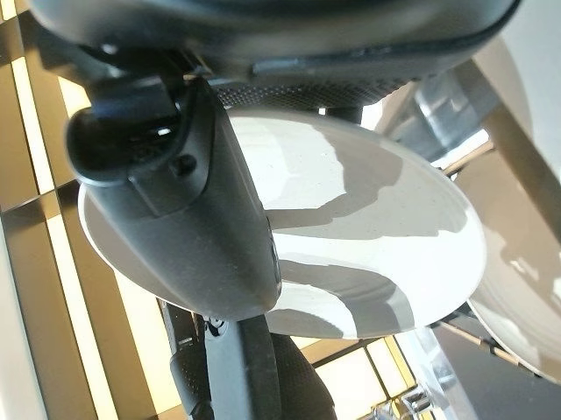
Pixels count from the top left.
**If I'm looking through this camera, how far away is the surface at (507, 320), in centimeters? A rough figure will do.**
30 cm

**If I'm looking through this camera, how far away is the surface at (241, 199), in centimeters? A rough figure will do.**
7 cm

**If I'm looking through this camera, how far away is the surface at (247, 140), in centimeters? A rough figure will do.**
9 cm

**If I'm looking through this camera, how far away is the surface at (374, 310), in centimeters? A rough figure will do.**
18 cm

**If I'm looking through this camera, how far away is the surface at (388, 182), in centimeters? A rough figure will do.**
10 cm

